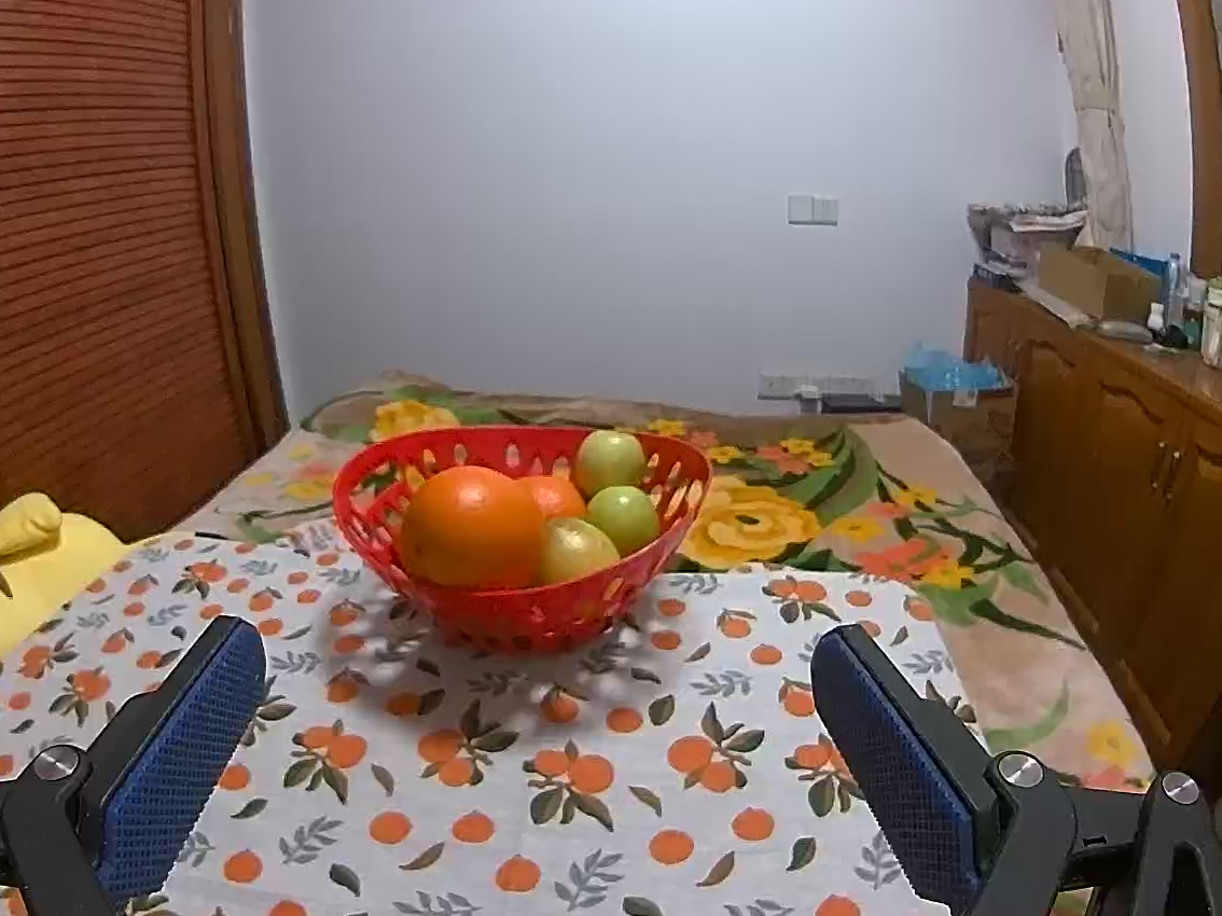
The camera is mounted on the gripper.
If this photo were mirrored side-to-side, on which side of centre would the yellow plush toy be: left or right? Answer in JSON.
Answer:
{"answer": "right"}
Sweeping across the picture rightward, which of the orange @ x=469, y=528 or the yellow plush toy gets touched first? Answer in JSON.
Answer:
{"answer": "the yellow plush toy"}
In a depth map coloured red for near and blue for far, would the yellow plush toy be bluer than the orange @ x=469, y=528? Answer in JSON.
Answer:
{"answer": "yes"}
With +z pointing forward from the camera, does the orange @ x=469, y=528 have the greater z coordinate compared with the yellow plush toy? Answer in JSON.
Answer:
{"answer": "no"}
